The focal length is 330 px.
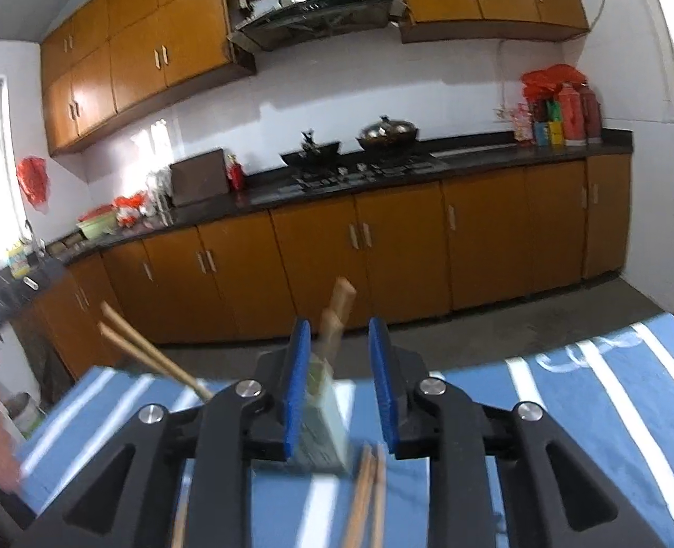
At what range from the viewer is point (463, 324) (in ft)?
5.003

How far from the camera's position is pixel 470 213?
133.1 centimetres

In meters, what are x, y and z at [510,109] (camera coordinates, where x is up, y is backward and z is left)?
(0.984, -1.590, -1.071)

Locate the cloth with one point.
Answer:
(630, 431)

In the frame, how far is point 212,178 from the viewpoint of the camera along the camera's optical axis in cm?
184.7

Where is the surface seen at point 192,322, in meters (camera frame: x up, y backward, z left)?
(-0.285, -1.687, 0.808)

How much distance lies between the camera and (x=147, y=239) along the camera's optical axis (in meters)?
1.491

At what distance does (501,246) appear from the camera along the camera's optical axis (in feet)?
4.544

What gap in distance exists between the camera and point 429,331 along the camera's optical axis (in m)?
1.548

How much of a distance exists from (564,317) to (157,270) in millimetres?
2119

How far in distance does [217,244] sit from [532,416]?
5.067 feet

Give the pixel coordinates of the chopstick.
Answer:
[337, 310]

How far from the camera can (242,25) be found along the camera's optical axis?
3.766 ft

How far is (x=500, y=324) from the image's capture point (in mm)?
1445

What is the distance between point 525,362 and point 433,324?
1.197m

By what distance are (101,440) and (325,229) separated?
1.182 meters

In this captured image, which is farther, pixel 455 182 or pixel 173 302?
pixel 173 302

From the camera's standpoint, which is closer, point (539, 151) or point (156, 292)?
point (539, 151)
